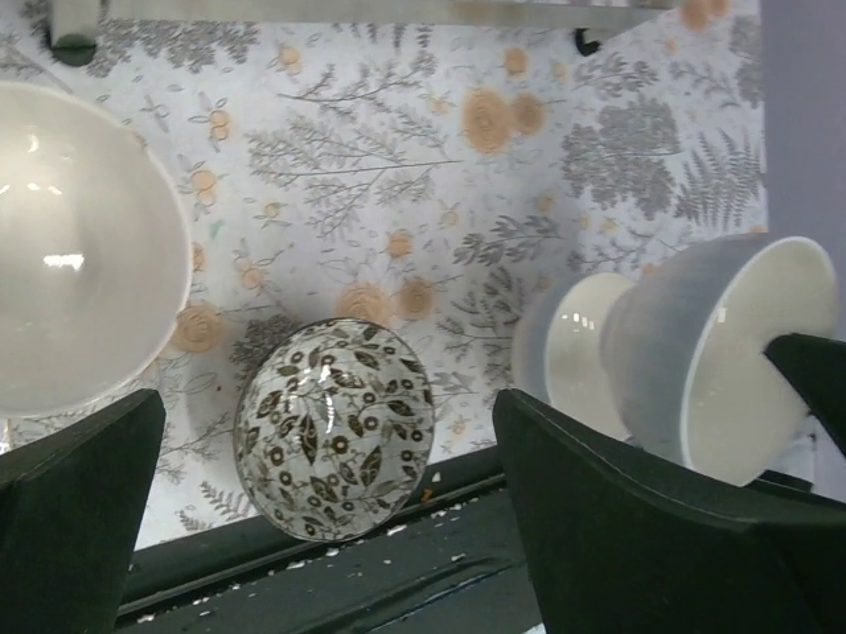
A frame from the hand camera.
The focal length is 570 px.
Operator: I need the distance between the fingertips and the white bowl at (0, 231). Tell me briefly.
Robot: About 17.7cm.
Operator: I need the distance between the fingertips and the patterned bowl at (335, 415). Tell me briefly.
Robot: About 20.1cm.
